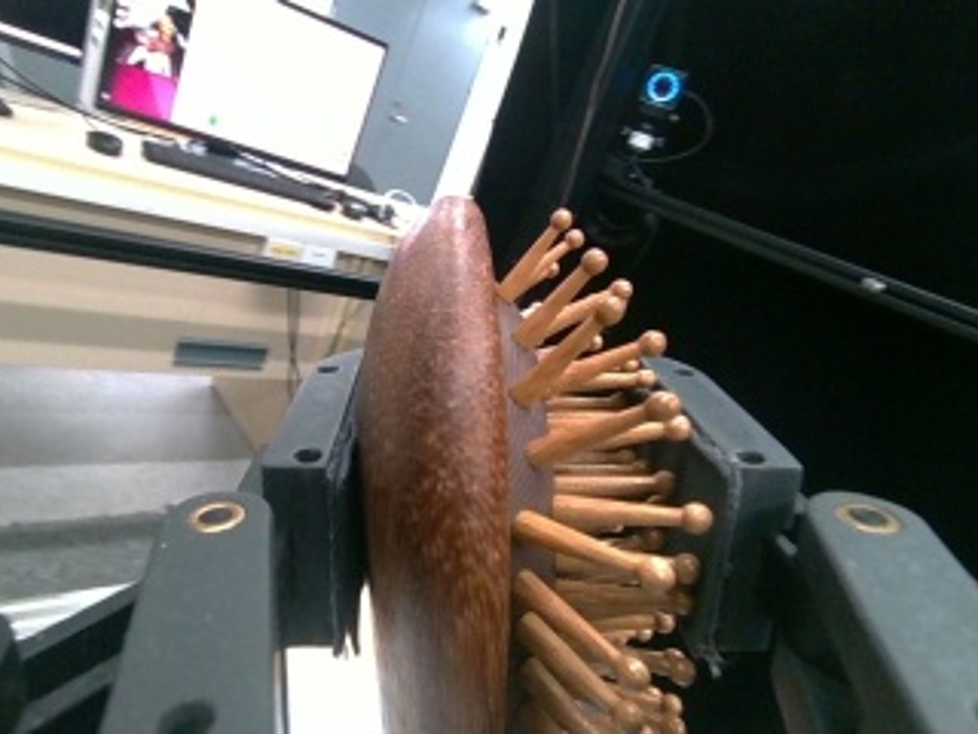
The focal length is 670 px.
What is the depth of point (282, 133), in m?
1.640
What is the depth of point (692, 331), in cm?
133.1
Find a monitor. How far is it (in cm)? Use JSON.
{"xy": [242, 71], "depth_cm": 153.1}
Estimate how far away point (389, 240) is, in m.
1.584
